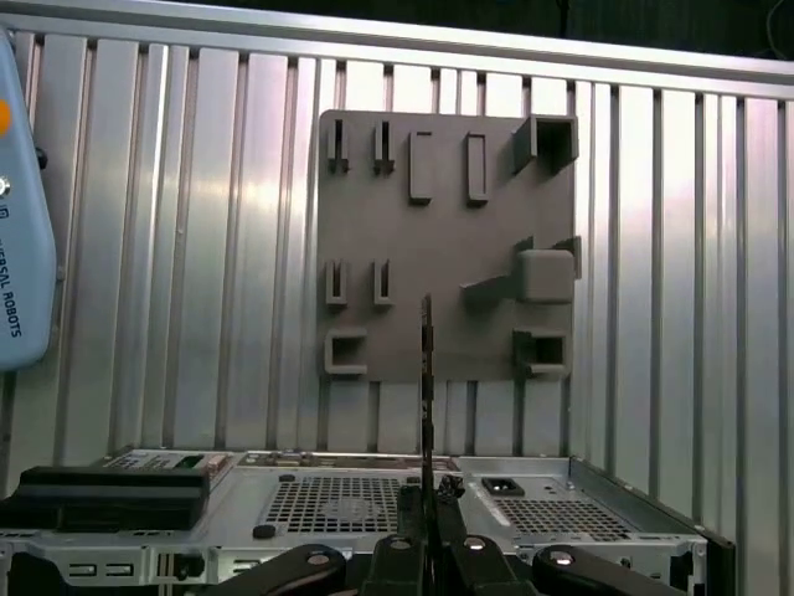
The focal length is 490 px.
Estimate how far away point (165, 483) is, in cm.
24.7
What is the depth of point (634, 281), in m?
0.42
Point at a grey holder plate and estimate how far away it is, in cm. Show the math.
Position in the image: (431, 199)
Edges: (445, 379), (449, 116)
Span in pixels = sqrt((449 - 445)^2 + (379 - 116)^2) = 263 px
Real span: about 21.5 cm
Depth = focal length * real span / span in pixels = 490 * 21.5 / 263 = 40.1 cm
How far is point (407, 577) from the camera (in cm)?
9.8
